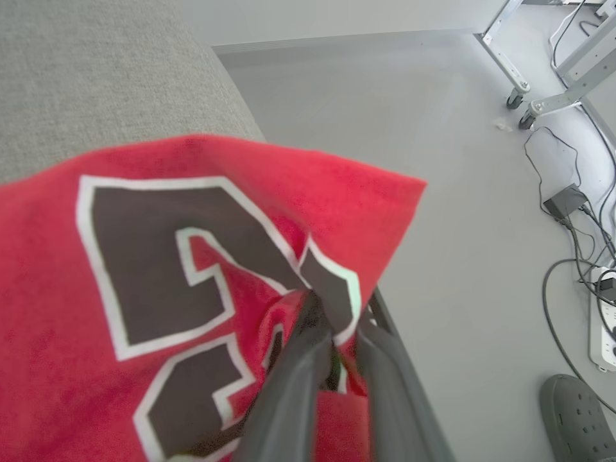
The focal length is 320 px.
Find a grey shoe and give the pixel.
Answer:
(577, 418)

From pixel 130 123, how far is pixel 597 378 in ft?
2.275

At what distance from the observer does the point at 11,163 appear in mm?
182

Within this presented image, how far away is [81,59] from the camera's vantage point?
0.746 feet

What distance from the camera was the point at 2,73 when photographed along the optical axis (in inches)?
8.03

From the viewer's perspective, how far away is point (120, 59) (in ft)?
0.776

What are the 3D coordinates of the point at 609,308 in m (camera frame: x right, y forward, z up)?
(0.533, 0.507, -0.138)

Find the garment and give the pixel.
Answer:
[23,289]

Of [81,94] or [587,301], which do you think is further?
[587,301]

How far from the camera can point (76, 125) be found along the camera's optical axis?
20.2 centimetres

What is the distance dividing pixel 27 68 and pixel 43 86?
0.066 feet

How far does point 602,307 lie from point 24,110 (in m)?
0.776

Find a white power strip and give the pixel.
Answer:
[603,337]

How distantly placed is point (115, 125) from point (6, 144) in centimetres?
5.6

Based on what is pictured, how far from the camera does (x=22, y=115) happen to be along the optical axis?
0.194 meters

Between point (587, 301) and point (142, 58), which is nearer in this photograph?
point (142, 58)

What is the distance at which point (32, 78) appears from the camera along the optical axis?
0.682ft

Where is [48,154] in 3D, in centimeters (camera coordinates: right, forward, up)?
(-14.7, 19.0, 4.4)

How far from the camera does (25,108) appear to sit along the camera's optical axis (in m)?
0.197
